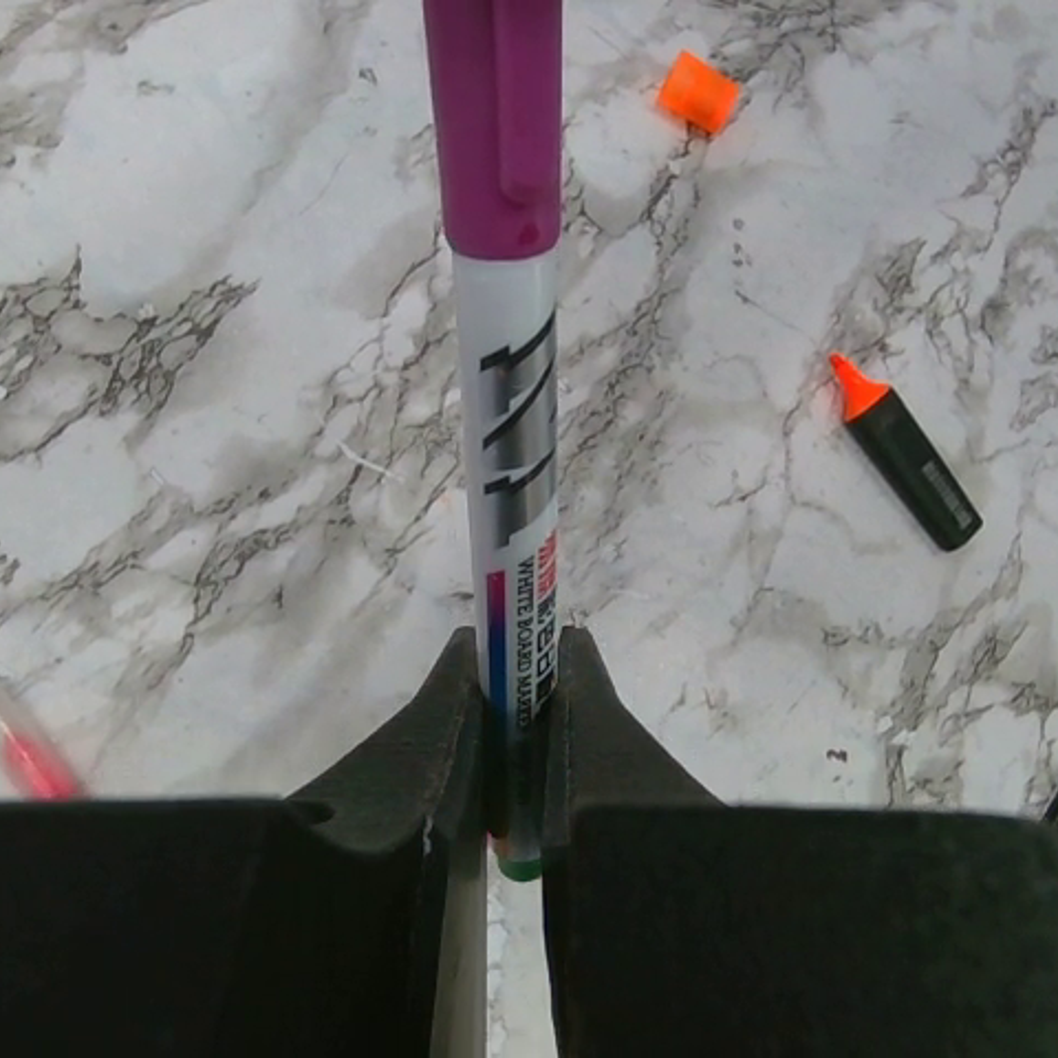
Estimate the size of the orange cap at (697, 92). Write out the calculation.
Physical size ≈ 3.1 cm
Edges: (669, 76), (730, 111)
Apparent size = sqrt((730 - 669)^2 + (111 - 76)^2) = 70 px
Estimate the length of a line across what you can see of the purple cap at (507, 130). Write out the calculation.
Physical size ≈ 1.1 cm
Edges: (437, 130), (560, 130)
Apparent size = 560 - 437 = 123 px
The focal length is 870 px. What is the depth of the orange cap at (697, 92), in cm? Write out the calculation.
Distance from the camera = focal length * physical size / apparent size = 870 * 3.1 / 70 = 38.5 cm
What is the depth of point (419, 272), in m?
0.33
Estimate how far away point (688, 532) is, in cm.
34.2
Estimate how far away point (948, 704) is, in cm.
36.4
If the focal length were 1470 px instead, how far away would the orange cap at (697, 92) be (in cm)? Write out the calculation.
Distance from the camera = focal length * physical size / apparent size = 1470 * 3.1 / 70 = 65.1 cm
